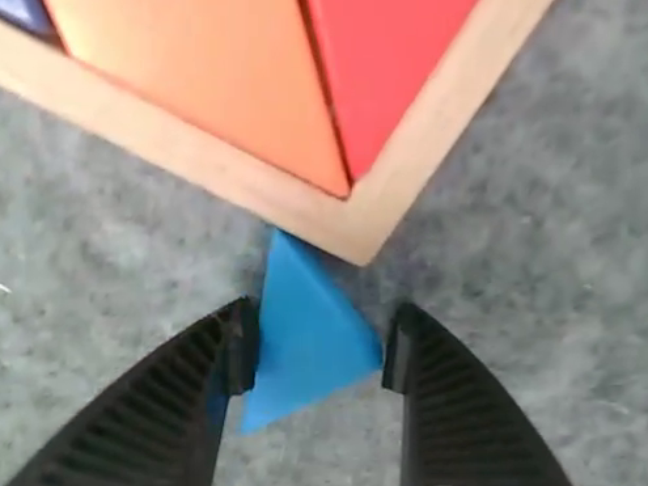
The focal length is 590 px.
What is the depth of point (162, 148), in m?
0.096
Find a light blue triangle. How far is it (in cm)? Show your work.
Location: (310, 350)
Endpoints: (260, 331), (380, 350)
Size in pixels = √((380 - 260)² + (350 - 331)²) = 121 px
True size ≈ 2.2 cm
Distance = focal length × true size / size in pixels = 590 × 2.2 / 121 = 10.7 cm
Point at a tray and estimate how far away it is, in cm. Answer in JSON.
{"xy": [200, 161], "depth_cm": 9.7}
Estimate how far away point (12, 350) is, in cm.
12.4
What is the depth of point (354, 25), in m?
0.088
